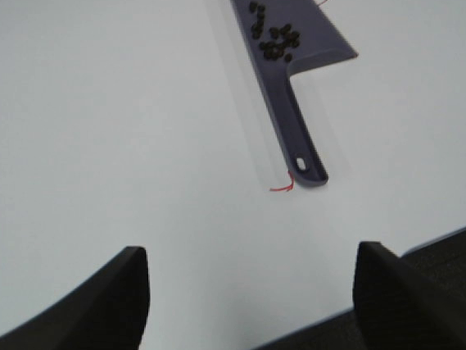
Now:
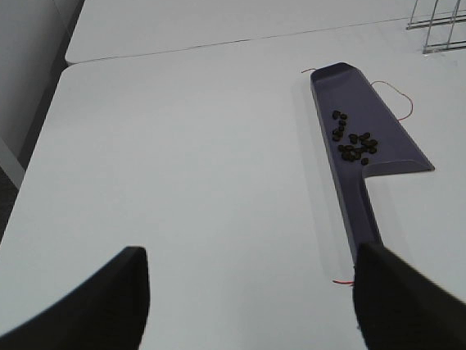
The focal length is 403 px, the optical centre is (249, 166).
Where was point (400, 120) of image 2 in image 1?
[321, 4]
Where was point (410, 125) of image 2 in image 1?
[331, 8]
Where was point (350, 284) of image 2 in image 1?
[287, 188]
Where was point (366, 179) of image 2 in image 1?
[291, 78]
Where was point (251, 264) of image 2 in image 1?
[184, 186]
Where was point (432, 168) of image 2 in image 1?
[356, 55]
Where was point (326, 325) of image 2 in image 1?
[267, 231]
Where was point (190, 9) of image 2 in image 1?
out of view
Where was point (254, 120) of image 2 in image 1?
[162, 25]
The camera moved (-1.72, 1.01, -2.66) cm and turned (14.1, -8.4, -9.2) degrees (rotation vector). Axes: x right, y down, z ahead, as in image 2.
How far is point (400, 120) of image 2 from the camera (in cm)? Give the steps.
Same point in image 1: (321, 4)
Lens distortion: small
Corrected for the turn = (321, 4) rotated by (-14.1, 8.4, 9.2) degrees = (395, 124)
Disparity in x = 395 - 400 = -5 px, too small to triangulate
Depth ≈ 51.1 cm
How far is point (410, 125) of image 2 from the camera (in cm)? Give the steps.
Same point in image 1: (331, 8)
Lens distortion: small
Corrected for the turn = (331, 8) rotated by (-14.1, 8.4, 9.2) degrees = (404, 129)
Disparity in x = 404 - 410 = -6 px, too small to triangulate
Depth ≈ 50.4 cm
